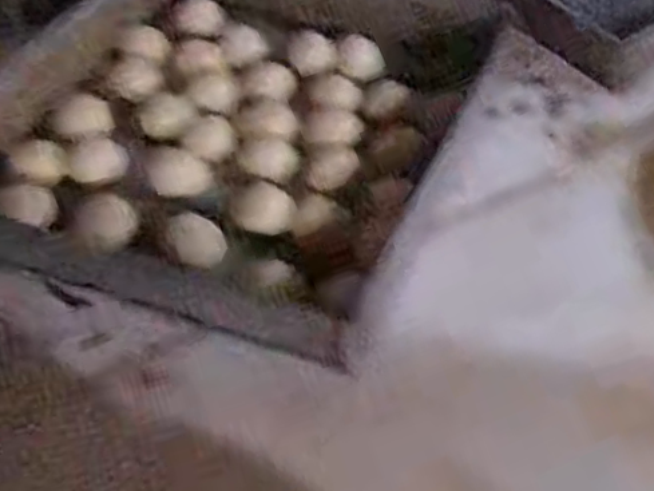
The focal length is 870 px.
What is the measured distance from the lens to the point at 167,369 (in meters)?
0.660

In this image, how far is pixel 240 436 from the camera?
0.628 m

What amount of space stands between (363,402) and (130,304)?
0.199m

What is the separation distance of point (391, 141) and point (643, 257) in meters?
0.256

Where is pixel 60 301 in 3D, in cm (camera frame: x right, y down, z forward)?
(-20.1, 4.0, 71.3)

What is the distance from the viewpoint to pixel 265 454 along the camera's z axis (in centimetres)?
61.8

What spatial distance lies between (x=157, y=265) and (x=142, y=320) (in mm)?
53

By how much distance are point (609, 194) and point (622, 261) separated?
0.075 metres

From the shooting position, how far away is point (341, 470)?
0.599 metres

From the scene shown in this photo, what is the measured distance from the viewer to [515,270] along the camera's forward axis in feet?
2.246

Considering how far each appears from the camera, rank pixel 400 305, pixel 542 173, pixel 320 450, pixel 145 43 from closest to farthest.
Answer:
pixel 320 450
pixel 400 305
pixel 542 173
pixel 145 43

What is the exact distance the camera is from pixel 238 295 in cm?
68.2

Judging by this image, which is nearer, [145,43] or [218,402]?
[218,402]

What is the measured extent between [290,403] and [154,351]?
0.109 m

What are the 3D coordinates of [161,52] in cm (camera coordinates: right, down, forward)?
(-16.4, -19.4, 88.6)

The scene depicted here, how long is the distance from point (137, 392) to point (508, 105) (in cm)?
42.2

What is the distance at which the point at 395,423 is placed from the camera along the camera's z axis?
618 mm

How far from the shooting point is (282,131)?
0.802 m

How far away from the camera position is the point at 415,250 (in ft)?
2.314

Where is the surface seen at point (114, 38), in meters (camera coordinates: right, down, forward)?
(-0.207, -0.205, 0.876)

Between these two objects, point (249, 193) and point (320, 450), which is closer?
point (320, 450)

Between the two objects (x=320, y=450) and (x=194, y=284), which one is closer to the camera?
(x=320, y=450)

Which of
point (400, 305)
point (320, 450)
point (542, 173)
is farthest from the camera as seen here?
point (542, 173)
